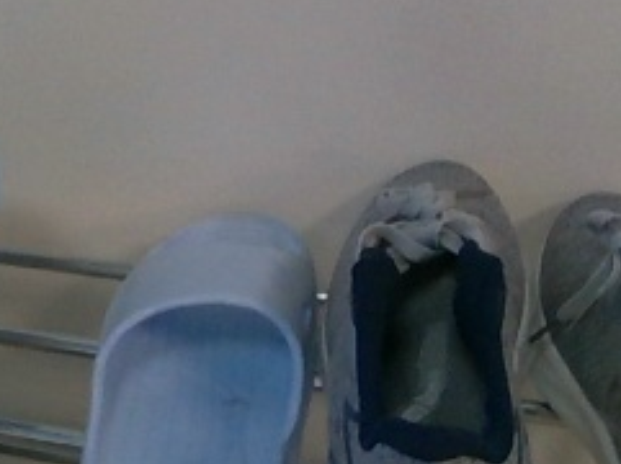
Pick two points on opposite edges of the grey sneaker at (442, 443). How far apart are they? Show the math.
Actual size ≈ 6.5 cm
Opposite edges: (331, 443), (524, 443)
Size in the image = 524 − 331 = 193 px
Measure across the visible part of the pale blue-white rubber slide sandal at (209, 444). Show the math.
Actual size ≈ 8.9 cm
Opposite edges: (89, 429), (294, 456)
Size in the image = √((294 − 89)² + (456 − 429)²) = 207 px
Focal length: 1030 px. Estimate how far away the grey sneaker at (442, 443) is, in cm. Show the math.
Distance = focal length × actual size ÷ size in the image = 1030 × 6.5 ÷ 193 = 34.7 cm
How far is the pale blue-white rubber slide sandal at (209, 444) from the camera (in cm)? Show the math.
Distance = focal length × actual size ÷ size in the image = 1030 × 8.9 ÷ 207 = 44.3 cm
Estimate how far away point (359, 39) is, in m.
0.499
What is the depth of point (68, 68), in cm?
54.1
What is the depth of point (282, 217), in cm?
56.2
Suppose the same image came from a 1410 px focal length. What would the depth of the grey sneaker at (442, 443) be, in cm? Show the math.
Distance = focal length × actual size ÷ size in the image = 1410 × 6.5 ÷ 193 = 47.5 cm
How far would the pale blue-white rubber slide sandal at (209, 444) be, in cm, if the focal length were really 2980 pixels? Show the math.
Distance = focal length × actual size ÷ size in the image = 2980 × 8.9 ÷ 207 = 128.1 cm
